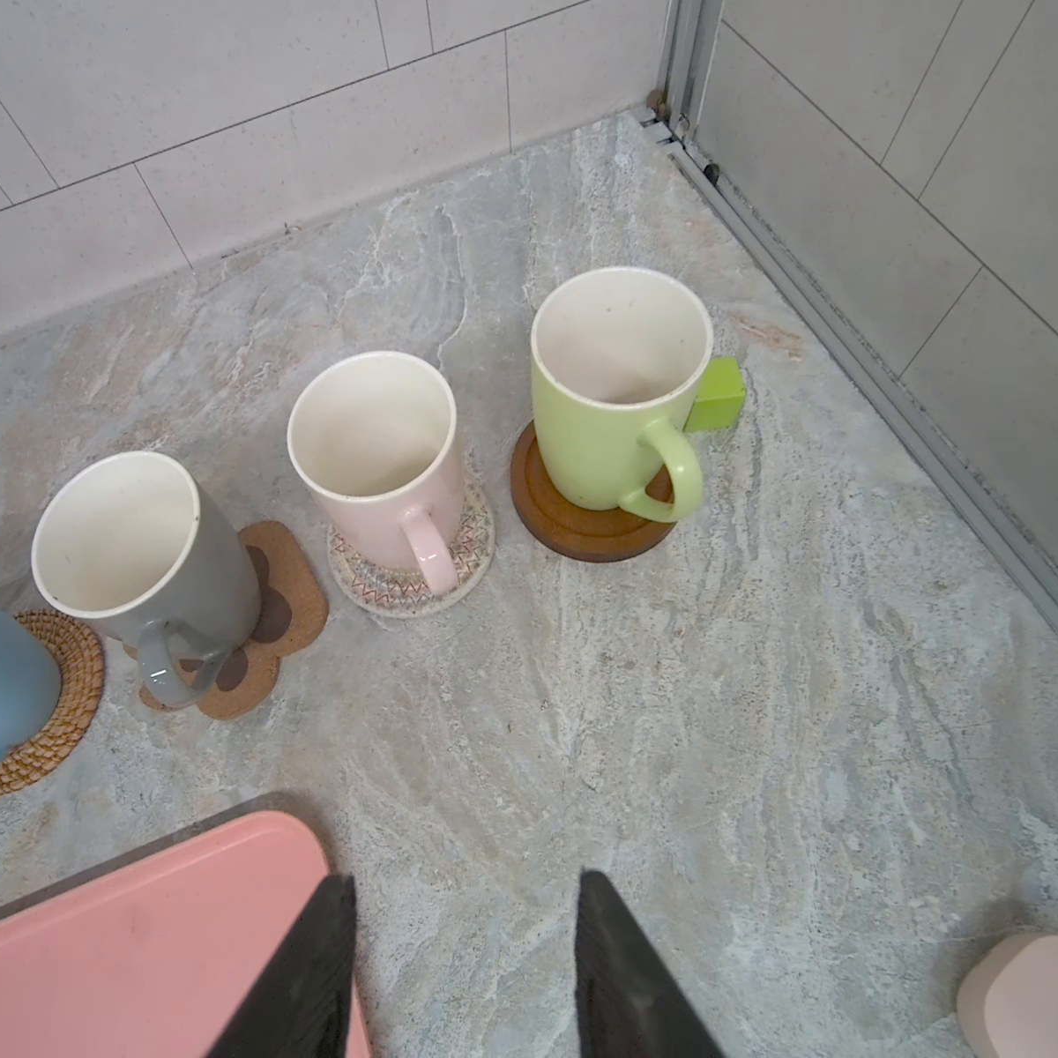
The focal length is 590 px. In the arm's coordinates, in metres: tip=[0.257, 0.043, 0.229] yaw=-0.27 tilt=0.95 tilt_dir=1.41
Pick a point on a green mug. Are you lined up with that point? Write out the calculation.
Green mug: at (619, 336)
Where the gripper would land, going straight down: (528, 896)
Gap right in the image ≈ 0.066 m
Gap up in the image ≈ 0.248 m
Image right, in the arm's axes = (cos(yaw), sin(yaw)) = (cos(-0.27), sin(-0.27)) = (0.964, -0.267)
Image up, in the arm's axes = (-sin(yaw), cos(yaw)) = (0.267, 0.964)
Move = gap right × image right + gap up × image up = 0.066 × (0.964, -0.267) + 0.248 × (0.267, 0.964) = (0.130, 0.221) m
Goal = tip + move = (0.257, 0.043) + (0.130, 0.221) = (0.387, 0.264) m
Length of the move = √(0.130² + 0.221²) = 0.256 m
Lined up (within 0.02 m)? 0.256 ≥ 0.02, so no
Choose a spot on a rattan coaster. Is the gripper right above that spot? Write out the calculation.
Rattan coaster: at (72, 721)
Where the gripper would land, going straight down: (528, 896)
Gap right in the image ≈ -0.265 m
Gap up in the image ≈ 0.084 m
Image right, in the arm's axes = (cos(yaw), sin(yaw)) = (cos(-0.27), sin(-0.27)) = (0.964, -0.267)
Image up, in the arm's axes = (-sin(yaw), cos(yaw)) = (0.267, 0.964)
Move = gap right × image right + gap up × image up = -0.265 × (0.964, -0.267) + 0.084 × (0.267, 0.964) = (-0.233, 0.152) m
Goal = tip + move = (0.257, 0.043) + (-0.233, 0.152) = (0.024, 0.195) m
Length of the move = √((-0.233)² + 0.152²) = 0.278 m
Lined up (within 0.02 m)? 0.278 ≥ 0.02, so no
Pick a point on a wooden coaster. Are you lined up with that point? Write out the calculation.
Wooden coaster: at (584, 534)
Where the gripper would land, going straight down: (528, 896)
Gap right in the image ≈ 0.042 m
Gap up in the image ≈ 0.177 m
Image right, in the arm's axes = (cos(yaw), sin(yaw)) = (cos(-0.27), sin(-0.27)) = (0.964, -0.267)
Image up, in the arm's axes = (-sin(yaw), cos(yaw)) = (0.267, 0.964)
Move = gap right × image right + gap up × image up = 0.042 × (0.964, -0.267) + 0.177 × (0.267, 0.964) = (0.088, 0.159) m
Goal = tip + move = (0.257, 0.043) + (0.088, 0.159) = (0.345, 0.202) m
Length of the move = √(0.088² + 0.159²) = 0.182 m
Lined up (within 0.02 m)? 0.182 ≥ 0.02, so no
